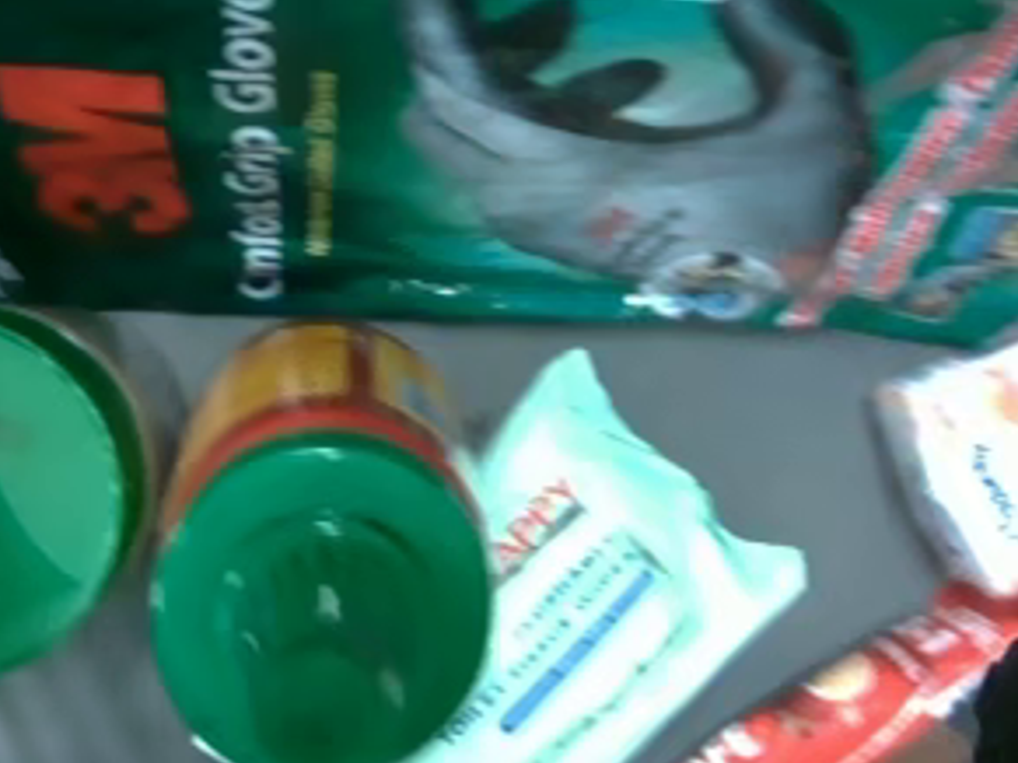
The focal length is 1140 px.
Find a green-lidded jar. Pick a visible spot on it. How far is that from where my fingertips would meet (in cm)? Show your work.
Where the fingertips would meet: at (381, 712), depth ≈ 9.5 cm
Green-lidded jar: at (323, 568), depth ≈ 14.0 cm
Forward = object depth - fingertip depth = 14.0 - 9.5 = 4.5 cm
Right of the fingertips ≈ -0.8 cm
Down from the fingertips ≈ -0.2 cm
Straight-line distance = √(forward² + right² + down²) = √(4.5² + (-0.8)² + (-0.2)²) = 4.6 cm
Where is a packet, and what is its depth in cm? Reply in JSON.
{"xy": [641, 589], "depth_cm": 25.8}
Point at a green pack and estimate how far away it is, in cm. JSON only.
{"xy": [204, 75], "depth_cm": 19.2}
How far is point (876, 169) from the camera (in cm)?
21.8
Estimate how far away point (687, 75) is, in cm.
19.4
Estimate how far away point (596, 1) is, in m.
0.18
